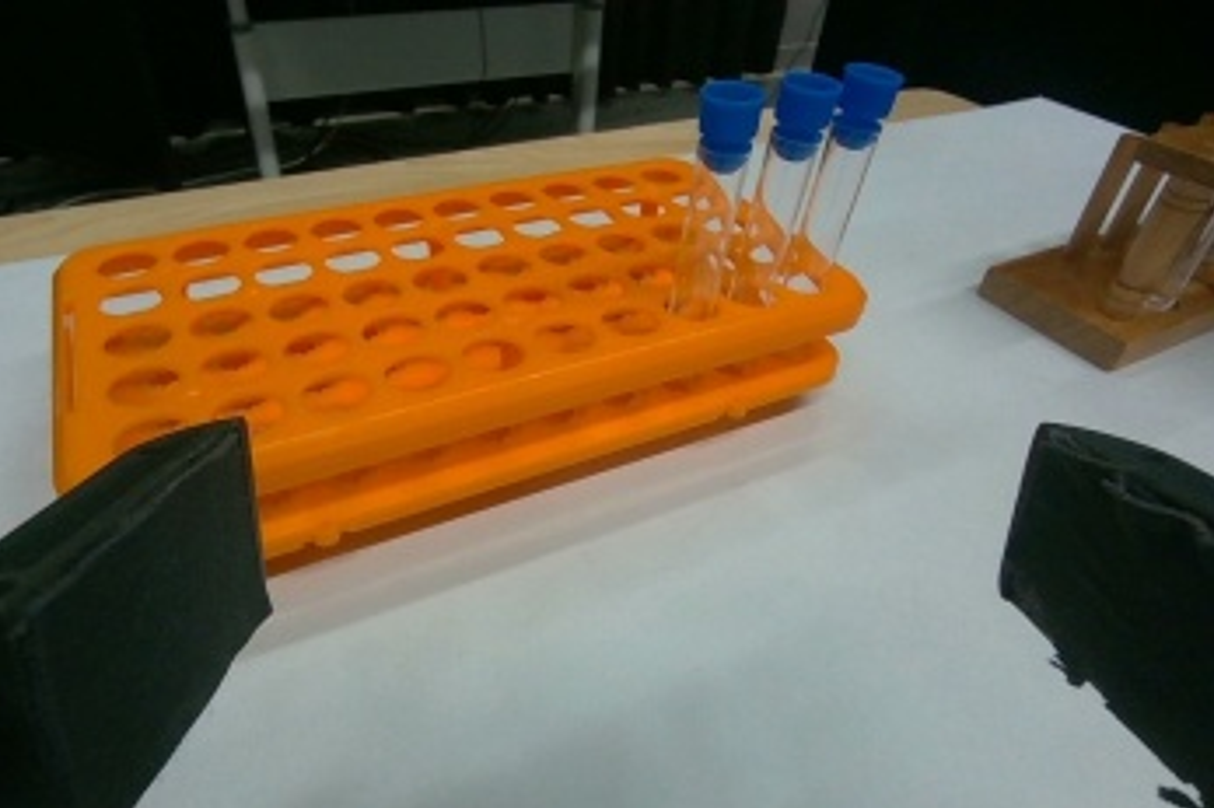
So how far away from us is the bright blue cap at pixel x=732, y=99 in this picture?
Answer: 19.6 centimetres.
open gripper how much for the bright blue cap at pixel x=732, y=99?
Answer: I'd put it at 1.4 centimetres.
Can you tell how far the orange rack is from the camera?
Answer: About 22.1 centimetres from the camera.
